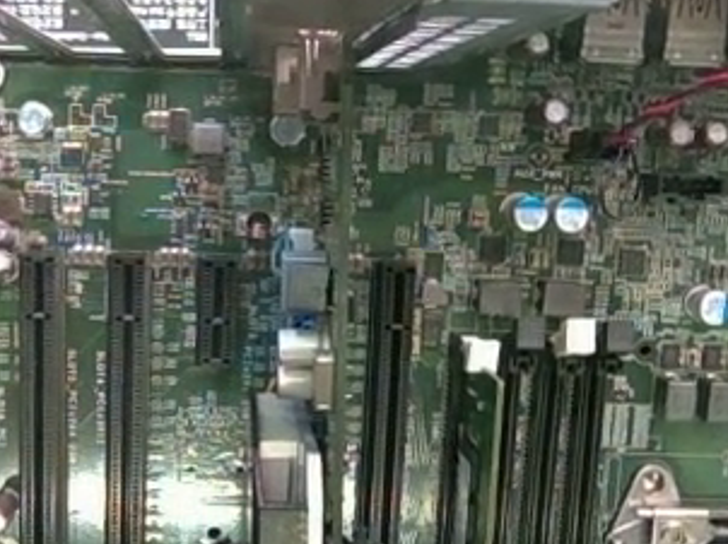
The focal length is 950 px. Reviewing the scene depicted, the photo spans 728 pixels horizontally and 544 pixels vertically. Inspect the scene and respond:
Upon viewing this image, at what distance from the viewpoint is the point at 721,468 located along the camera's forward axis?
24.4 cm

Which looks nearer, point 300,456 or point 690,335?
point 300,456

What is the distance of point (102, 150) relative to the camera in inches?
8.46

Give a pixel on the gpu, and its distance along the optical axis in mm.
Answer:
(288, 525), 146 mm

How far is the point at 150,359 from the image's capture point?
0.22 meters

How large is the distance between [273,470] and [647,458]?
4.86 inches

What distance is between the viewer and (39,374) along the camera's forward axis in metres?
0.22

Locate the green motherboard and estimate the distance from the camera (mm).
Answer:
(174, 174), 218 mm

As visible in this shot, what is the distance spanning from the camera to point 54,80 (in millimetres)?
212

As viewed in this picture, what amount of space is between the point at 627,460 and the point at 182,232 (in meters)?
0.12

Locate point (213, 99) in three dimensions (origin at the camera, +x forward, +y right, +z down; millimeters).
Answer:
(217, -35, -40)

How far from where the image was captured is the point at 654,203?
0.23m

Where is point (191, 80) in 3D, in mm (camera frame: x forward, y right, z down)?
(216, -40, -44)

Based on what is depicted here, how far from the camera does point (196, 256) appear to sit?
0.22m

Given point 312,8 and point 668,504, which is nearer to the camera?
point 312,8

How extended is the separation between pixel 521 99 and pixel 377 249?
48mm

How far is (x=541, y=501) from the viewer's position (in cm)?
23.7

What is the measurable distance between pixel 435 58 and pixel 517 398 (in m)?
0.09

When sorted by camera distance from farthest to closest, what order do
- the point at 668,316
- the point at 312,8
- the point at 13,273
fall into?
1. the point at 668,316
2. the point at 13,273
3. the point at 312,8
